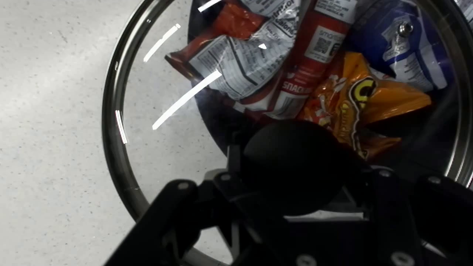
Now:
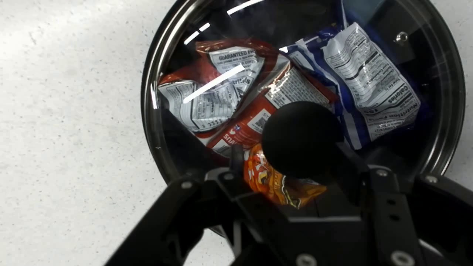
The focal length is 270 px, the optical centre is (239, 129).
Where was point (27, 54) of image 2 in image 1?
[59, 55]
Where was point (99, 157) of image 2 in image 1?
[146, 154]
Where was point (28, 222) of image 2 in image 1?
[81, 238]
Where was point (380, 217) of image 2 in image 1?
on the gripper
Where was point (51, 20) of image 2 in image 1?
[78, 14]
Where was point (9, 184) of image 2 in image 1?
[57, 200]
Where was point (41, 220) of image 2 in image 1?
[95, 234]
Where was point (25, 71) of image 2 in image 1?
[59, 73]
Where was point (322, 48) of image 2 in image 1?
out of view
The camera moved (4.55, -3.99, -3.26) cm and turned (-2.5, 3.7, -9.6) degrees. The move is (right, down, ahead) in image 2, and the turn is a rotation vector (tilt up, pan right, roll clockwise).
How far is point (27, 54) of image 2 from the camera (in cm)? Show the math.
Match in image 1: (59, 55)
Lens distortion: small
Corrected for the turn = (59, 55) rotated by (2.5, -3.7, 9.6) degrees = (47, 6)
Parallax in y = 6 − 54 = -48 px
Pixels from centre = 6 − 129 = -123 px
Depth = (focal length × move down − pixels from centre × move ahead) / parallax = (270 × (-3.99) − (-123) × (-3.26)) / (-48) = (-1077.3 − 400.98) / (-48) = -1478.28 / (-48) = 30.8 cm
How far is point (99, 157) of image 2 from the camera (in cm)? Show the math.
Match in image 1: (146, 154)
Lens distortion: small
Corrected for the turn = (146, 154) rotated by (2.5, -3.7, 9.6) degrees = (124, 125)
Parallax in y = 125 − 157 = -32 px
Pixels from centre = 125 − 129 = -4 px
Depth = (focal length × move down − pixels from centre × move ahead) / parallax = (270 × (-3.99) − (-4) × (-3.26)) / (-32) = (-1077.3 − 13.04) / (-32) = -1090.34 / (-32) = 34.1 cm
